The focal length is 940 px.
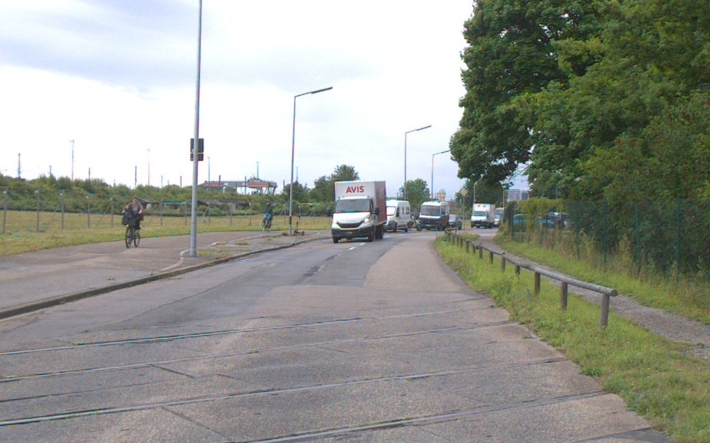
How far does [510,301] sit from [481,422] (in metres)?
8.66

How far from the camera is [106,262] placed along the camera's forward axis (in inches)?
971

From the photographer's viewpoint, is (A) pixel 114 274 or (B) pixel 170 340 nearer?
(B) pixel 170 340

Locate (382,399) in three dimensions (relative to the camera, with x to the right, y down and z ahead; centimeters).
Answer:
(23, 137, 766)

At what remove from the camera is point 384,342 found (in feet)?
36.1

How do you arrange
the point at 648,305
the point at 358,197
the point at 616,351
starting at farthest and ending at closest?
1. the point at 358,197
2. the point at 648,305
3. the point at 616,351

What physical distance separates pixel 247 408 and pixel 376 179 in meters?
41.7

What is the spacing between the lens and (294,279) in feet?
66.5

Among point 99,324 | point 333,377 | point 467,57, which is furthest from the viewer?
point 467,57

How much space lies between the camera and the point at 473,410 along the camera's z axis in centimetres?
724

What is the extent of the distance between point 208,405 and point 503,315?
7.46 meters

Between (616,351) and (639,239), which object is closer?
(616,351)

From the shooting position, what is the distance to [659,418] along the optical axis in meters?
6.84

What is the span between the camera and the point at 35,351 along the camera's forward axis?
10359mm

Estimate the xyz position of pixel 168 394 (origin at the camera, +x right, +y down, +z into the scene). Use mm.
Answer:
(-1543, 1373, 7949)

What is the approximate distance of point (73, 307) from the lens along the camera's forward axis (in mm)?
14648

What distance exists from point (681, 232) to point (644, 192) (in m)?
2.12

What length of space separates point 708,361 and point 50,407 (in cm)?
630

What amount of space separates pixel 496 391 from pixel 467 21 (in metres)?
38.0

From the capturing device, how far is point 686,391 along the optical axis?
7.50 m

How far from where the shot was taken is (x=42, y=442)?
635cm

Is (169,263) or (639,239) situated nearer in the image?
(639,239)

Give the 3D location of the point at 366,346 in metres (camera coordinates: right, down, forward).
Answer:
(0.13, 1.34, 10.64)
